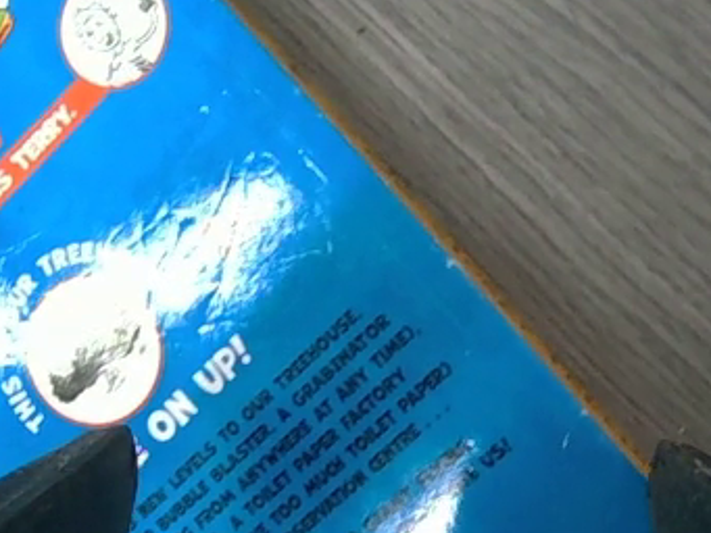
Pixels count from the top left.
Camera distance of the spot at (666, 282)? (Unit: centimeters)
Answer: Roughly 17 cm.
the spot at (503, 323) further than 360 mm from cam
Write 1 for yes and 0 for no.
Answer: 0
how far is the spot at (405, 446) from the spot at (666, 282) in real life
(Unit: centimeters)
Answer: Estimated: 6 cm.
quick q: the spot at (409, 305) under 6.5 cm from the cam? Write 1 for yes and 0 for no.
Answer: 0
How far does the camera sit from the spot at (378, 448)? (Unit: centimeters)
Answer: Its depth is about 16 cm.
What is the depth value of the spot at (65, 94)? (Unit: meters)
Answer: 0.18 m.
